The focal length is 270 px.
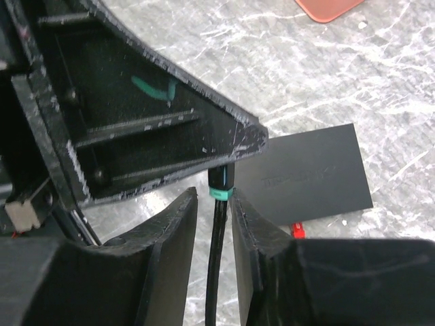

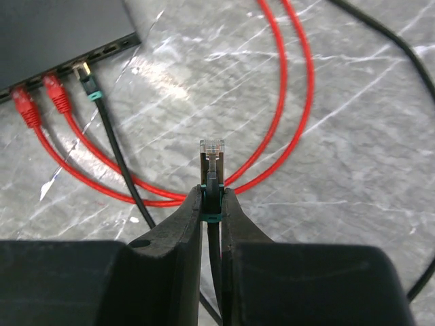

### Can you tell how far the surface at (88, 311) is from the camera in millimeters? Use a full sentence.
Relative to the camera, the surface at (88, 311) sits at a depth of 29 mm.

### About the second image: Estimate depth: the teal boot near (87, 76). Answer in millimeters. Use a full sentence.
The z-distance from the camera to the teal boot near (87, 76) is 230 mm.

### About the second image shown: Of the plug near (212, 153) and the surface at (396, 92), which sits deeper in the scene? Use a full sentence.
Between the plug near (212, 153) and the surface at (396, 92), the more distant from the lens is the surface at (396, 92).

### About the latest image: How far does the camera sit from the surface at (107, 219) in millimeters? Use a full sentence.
The distance between the camera and the surface at (107, 219) comes out to 257 mm.

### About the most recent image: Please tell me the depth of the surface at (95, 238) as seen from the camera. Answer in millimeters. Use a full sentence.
From where the picture was taken, the surface at (95, 238) is about 258 mm away.

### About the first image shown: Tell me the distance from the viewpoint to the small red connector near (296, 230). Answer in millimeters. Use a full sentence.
Looking through the camera, the small red connector near (296, 230) is about 304 mm away.

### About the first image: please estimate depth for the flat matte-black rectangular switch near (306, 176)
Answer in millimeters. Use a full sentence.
The flat matte-black rectangular switch near (306, 176) appears at a camera distance of 301 mm.

